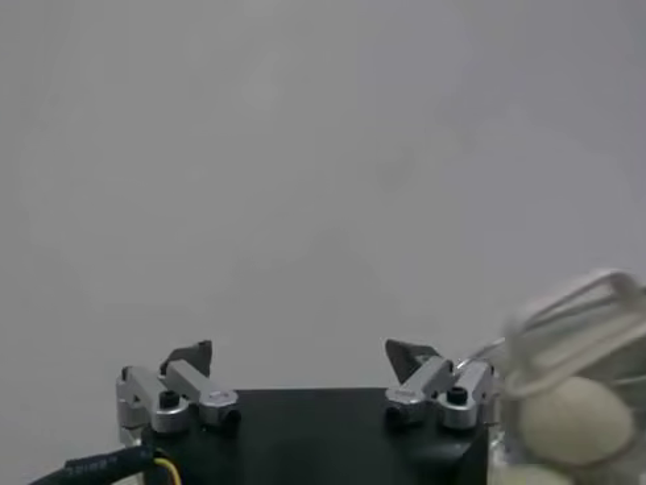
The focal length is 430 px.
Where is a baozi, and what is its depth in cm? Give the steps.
Location: (574, 419)
Opposite edges: (526, 446), (623, 401)
Size in the image = √((623 - 526)² + (446 - 401)²) = 107 px
Physical size ≈ 7.8 cm
Depth = focal length × physical size / size in the image = 430 × 7.8 / 107 = 31.3 cm
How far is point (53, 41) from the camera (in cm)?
59.1
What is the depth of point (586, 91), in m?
0.604
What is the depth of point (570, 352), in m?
0.365
